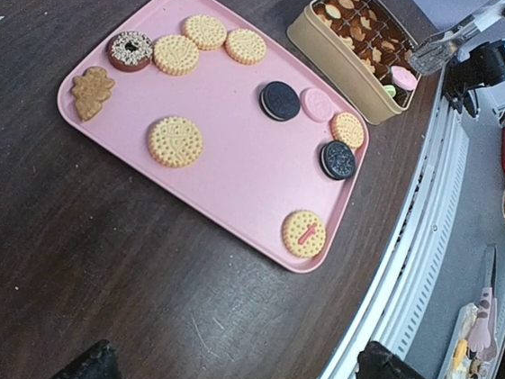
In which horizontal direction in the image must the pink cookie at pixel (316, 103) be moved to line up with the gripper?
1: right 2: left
2: left

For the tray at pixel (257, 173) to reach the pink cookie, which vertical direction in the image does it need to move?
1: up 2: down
1: up

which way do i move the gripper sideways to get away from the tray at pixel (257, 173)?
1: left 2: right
1: left

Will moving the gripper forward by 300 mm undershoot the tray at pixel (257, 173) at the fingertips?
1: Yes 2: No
2: No

